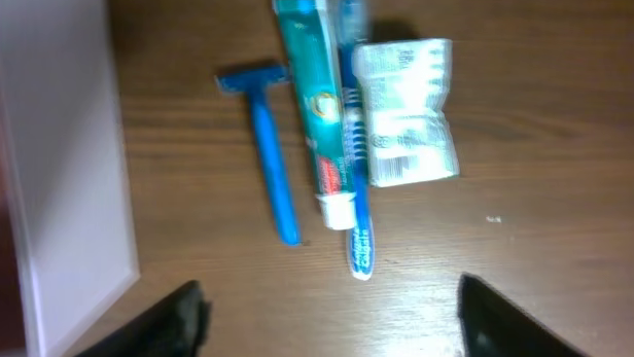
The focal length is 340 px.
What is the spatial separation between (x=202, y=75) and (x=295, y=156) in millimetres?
78

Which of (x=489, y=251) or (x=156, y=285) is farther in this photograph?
(x=489, y=251)

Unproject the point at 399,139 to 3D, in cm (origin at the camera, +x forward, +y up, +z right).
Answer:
(19.9, 2.3, 4.9)

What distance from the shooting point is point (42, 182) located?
0.435 ft

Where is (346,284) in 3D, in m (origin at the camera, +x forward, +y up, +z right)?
(0.237, -0.075, 0.021)

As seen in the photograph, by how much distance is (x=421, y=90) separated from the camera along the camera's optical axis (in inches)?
7.83

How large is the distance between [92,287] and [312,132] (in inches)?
5.57

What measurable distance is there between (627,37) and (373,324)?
28.8 centimetres

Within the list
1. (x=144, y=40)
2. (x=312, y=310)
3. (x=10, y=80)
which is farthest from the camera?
(x=312, y=310)

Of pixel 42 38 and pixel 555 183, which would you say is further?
pixel 555 183

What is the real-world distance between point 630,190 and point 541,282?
0.102m

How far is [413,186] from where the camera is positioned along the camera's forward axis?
23.7 centimetres

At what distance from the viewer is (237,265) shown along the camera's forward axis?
225 millimetres

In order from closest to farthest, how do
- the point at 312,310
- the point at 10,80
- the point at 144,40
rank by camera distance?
the point at 10,80 < the point at 144,40 < the point at 312,310

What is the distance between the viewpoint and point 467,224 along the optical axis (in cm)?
24.5

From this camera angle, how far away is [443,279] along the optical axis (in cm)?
24.7

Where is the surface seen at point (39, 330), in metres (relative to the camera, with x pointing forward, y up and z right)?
(0.126, -0.058, -0.105)

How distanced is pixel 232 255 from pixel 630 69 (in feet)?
1.072

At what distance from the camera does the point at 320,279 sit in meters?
0.234

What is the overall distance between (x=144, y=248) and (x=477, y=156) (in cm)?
23.7

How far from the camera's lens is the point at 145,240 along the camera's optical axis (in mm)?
215

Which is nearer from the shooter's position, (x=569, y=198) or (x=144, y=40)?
(x=144, y=40)

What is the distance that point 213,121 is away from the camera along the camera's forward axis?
8.44 inches
